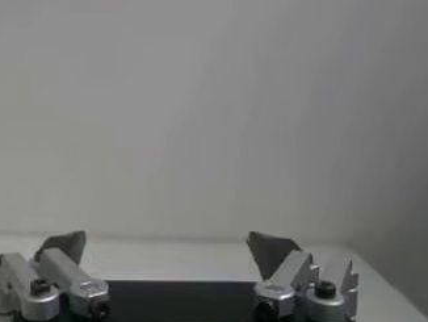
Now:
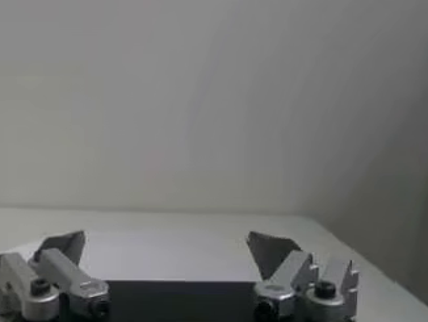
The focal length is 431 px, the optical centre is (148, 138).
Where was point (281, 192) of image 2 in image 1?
[317, 220]
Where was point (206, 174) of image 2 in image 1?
[232, 200]
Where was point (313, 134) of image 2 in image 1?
[353, 156]
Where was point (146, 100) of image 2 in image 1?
[163, 121]
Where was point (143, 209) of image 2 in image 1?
[162, 238]
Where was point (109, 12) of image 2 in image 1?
[122, 26]
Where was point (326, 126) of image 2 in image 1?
[368, 147]
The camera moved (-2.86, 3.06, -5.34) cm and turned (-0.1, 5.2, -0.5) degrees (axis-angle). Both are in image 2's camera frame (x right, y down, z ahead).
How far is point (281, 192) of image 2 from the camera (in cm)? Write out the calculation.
Same point in image 1: (317, 220)
Lens distortion: small
Corrected for the turn = (317, 220) rotated by (0.1, -5.2, 0.5) degrees = (273, 218)
Disparity in y = 218 - 192 = 26 px
Pixels from centre = 218 - 138 = 80 px
Depth = (focal length * move down - pixels from centre * move ahead) / disparity = (431 * 3.06 - 80 * (-5.34)) / 26 = (1318.86 - (-427.2)) / 26 = 1746.06 / 26 = 67.2 cm
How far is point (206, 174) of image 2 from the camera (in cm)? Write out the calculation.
Same point in image 1: (232, 200)
Lens distortion: small
Corrected for the turn = (232, 200) rotated by (0.1, -5.2, 0.5) degrees = (191, 199)
Disparity in y = 199 - 174 = 25 px
Pixels from centre = 199 - 138 = 61 px
Depth = (focal length * move down - pixels from centre * move ahead) / disparity = (431 * 3.06 - 61 * (-5.34)) / 25 = (1318.86 - (-325.74)) / 25 = 1644.6 / 25 = 65.8 cm
